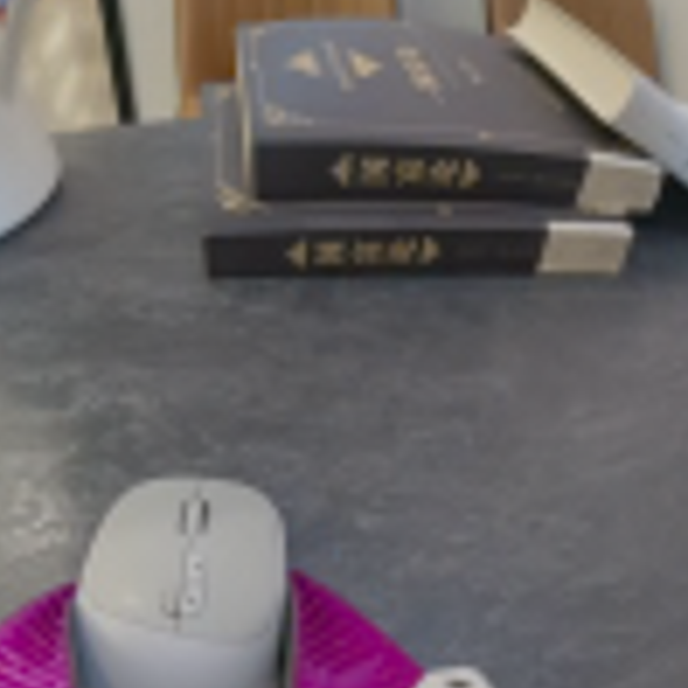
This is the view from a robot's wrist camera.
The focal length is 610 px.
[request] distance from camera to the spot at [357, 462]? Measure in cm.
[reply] 23.1 centimetres
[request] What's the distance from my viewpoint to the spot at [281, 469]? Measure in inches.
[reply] 8.9 inches
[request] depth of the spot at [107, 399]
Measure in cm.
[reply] 23.7 centimetres
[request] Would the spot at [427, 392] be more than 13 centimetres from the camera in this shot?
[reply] Yes
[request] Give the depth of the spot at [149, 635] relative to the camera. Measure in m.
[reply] 0.113 metres
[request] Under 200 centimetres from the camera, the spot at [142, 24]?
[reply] Yes
